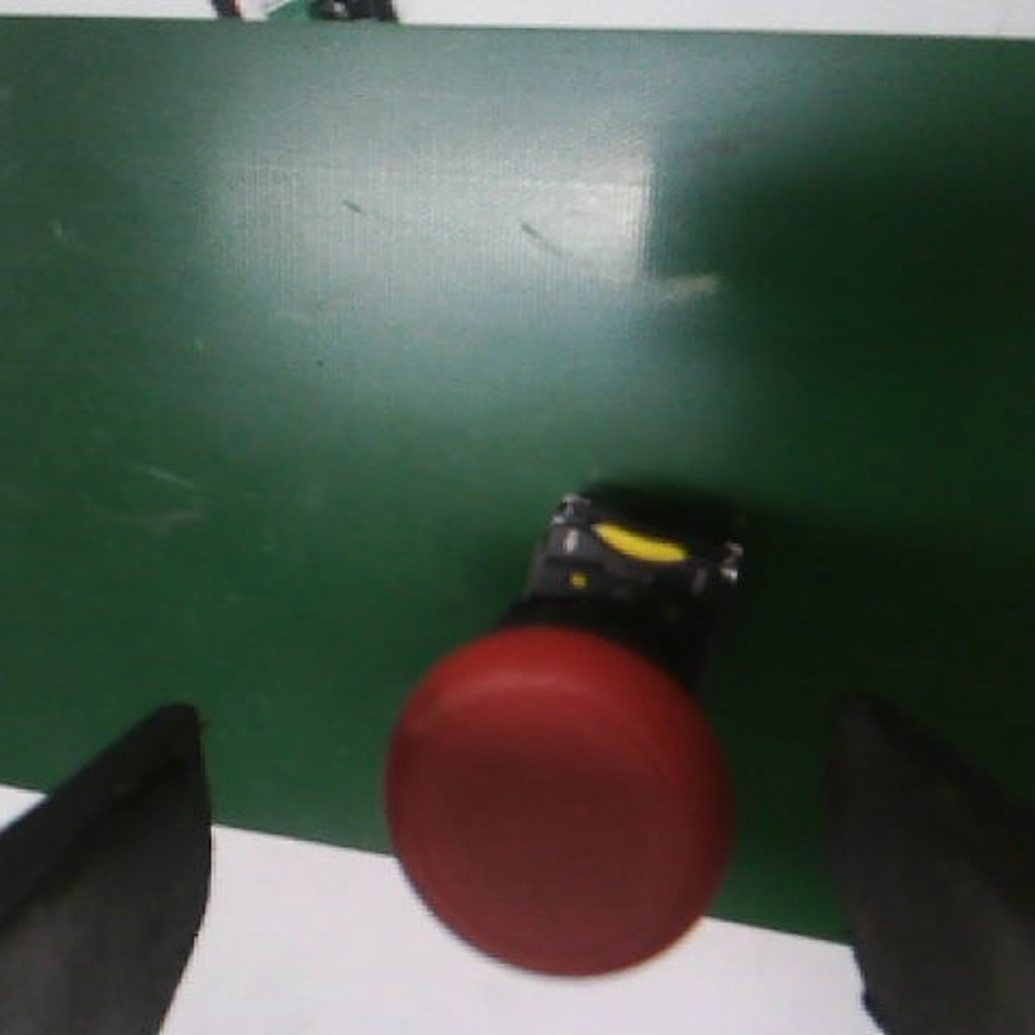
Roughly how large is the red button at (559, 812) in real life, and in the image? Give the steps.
Real span ≈ 4.1 cm
Edges: (559, 628), (559, 973)
Span in pixels = 973 - 628 = 345 px
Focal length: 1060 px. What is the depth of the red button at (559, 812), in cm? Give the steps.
Depth = focal length * real span / span in pixels = 1060 * 4.1 / 345 = 12.6 cm
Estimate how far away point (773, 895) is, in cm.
18.9
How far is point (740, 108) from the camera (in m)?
0.166
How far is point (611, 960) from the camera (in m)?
0.127
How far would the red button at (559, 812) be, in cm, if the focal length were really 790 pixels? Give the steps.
Depth = focal length * real span / span in pixels = 790 * 4.1 / 345 = 9.4 cm
